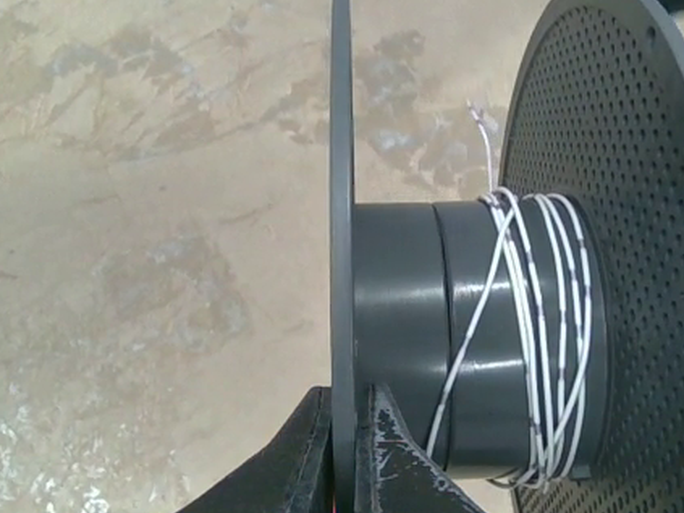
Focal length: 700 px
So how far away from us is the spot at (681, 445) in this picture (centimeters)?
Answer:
12.6 cm
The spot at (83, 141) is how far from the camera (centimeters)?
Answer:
45.5 cm
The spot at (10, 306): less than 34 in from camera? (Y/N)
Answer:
Y
